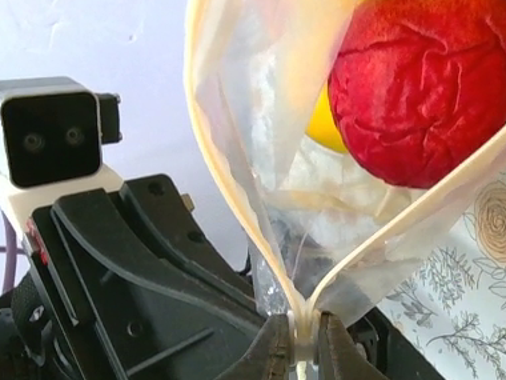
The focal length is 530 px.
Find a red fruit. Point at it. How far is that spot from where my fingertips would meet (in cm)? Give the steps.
Where the fingertips would meet: at (305, 328), depth ~ 14.9 cm
Red fruit: at (433, 71), depth ~ 14.2 cm
Forward = object depth - fingertip depth = 14.2 - 14.9 = -0.7 cm
Right of the fingertips ~ 3.5 cm
Down from the fingertips ~ -7.1 cm
Straight-line distance = sqrt(forward**2 + right**2 + down**2) = sqrt((-0.7)**2 + 3.5**2 + (-7.1)**2) = 7.9 cm
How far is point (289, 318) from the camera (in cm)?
14.4
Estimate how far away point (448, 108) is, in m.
0.144
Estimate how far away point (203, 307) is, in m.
0.185
